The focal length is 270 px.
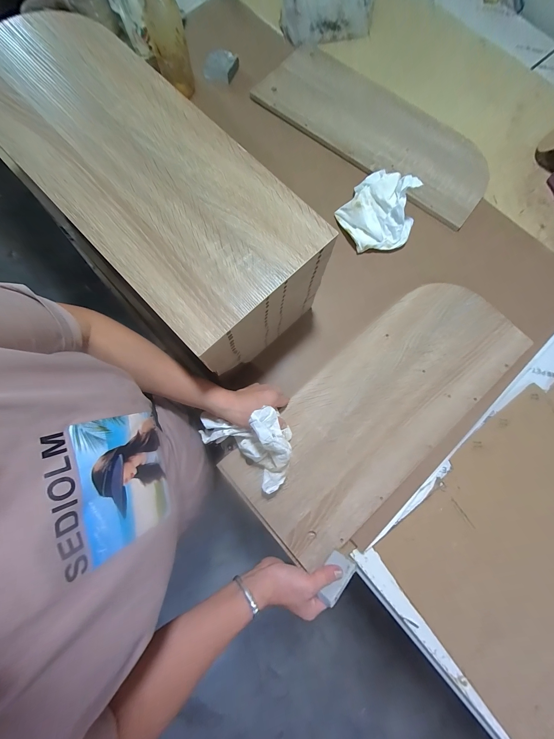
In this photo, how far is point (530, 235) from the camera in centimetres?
61.7

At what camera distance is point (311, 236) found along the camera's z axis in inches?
13.33

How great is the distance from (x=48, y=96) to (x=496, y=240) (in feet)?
2.808

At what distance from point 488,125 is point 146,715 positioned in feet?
4.127

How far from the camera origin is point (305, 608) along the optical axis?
378 mm

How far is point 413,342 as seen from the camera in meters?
0.521

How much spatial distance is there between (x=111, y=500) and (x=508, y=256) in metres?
0.832

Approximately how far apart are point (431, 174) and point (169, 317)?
0.675 metres

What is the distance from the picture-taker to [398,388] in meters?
0.504

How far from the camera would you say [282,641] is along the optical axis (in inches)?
48.56

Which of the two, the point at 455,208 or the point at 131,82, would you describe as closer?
the point at 131,82

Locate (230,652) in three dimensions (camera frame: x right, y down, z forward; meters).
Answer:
(-0.221, 1.331, 1.264)

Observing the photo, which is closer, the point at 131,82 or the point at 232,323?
the point at 232,323

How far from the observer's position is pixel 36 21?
0.392 meters

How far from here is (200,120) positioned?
0.383 meters

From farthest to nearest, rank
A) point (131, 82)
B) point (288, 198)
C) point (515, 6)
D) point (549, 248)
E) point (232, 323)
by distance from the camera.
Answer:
point (515, 6) > point (549, 248) > point (131, 82) > point (288, 198) > point (232, 323)

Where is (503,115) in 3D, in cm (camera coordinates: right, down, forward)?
(57.6, -64.6, 68.3)

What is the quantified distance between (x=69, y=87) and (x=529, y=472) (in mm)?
1022

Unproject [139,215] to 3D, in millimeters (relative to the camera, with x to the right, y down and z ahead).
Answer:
(-176, -198, 345)

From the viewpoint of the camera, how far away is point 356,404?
49.5 centimetres

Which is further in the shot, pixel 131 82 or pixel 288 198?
pixel 131 82

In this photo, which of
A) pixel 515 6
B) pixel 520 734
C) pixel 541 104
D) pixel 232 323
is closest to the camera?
pixel 232 323

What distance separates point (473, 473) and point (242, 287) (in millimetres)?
554
